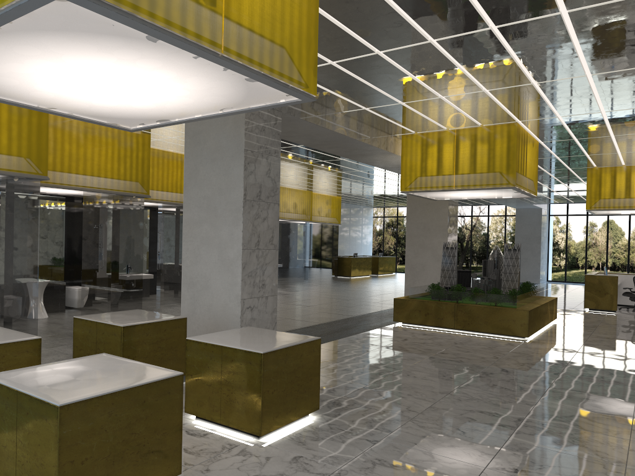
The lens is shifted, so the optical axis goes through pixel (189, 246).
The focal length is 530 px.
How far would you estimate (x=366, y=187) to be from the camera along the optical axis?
31617 millimetres

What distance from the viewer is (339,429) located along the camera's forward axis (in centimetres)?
721

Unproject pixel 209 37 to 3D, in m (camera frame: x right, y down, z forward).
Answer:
(0.18, -1.78, 4.51)

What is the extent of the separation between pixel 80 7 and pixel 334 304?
19895 millimetres

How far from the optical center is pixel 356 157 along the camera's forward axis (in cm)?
1743

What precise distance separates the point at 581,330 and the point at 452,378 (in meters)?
9.71

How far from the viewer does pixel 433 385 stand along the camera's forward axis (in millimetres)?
9549

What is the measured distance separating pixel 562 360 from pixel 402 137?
7.55 m

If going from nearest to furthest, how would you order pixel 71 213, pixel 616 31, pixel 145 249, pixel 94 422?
pixel 94 422, pixel 616 31, pixel 71 213, pixel 145 249

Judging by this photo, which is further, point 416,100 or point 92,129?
point 92,129

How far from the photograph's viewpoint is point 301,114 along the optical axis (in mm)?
12169

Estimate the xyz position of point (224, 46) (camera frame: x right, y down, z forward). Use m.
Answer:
(0.32, -1.76, 4.67)

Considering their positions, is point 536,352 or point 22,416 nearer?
point 22,416

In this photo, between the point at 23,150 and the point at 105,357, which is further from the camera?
the point at 23,150

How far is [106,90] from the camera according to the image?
5.82 metres

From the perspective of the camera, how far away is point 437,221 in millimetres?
21123

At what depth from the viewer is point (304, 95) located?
5.74 m

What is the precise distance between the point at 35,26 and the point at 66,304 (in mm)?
15118

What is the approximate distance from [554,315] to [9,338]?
60.0 ft

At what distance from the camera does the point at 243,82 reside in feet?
17.7

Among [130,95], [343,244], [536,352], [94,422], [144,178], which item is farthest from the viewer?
[343,244]

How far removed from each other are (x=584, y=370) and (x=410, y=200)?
11.7 meters

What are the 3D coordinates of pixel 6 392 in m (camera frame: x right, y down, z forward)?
(-1.69, 1.35, 4.89)
